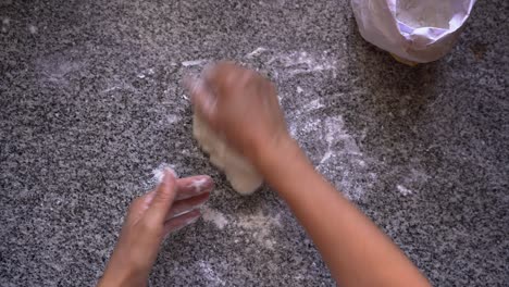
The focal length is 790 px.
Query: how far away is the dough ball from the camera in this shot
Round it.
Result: 94 centimeters
